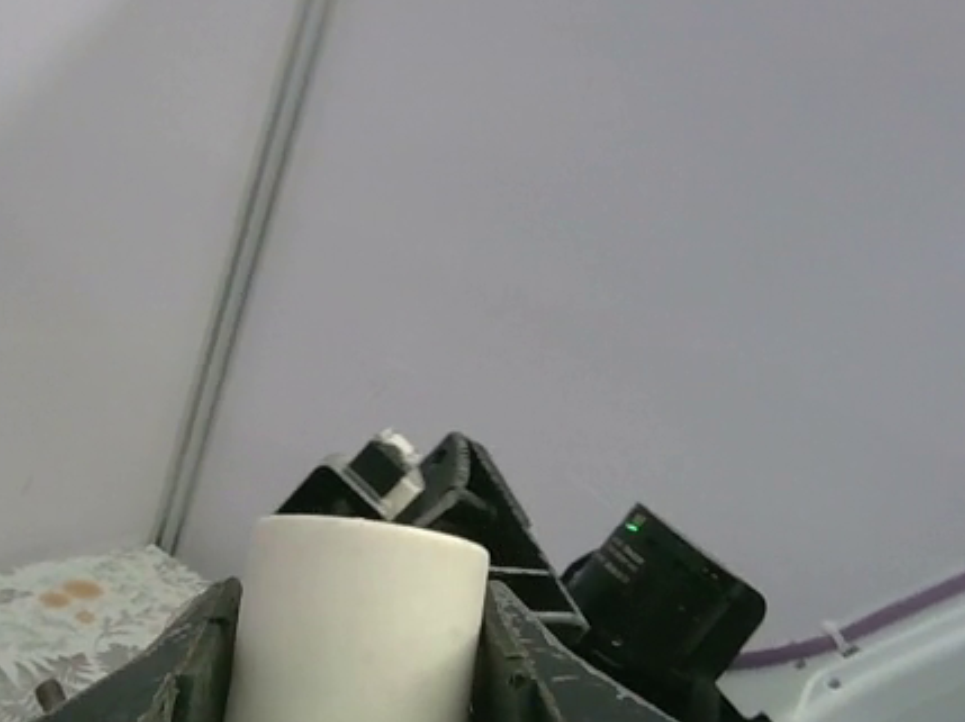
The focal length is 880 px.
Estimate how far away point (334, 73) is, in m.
0.927
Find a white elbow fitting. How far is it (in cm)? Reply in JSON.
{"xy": [356, 635], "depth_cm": 11.7}
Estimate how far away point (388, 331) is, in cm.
92.3
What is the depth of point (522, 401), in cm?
85.4
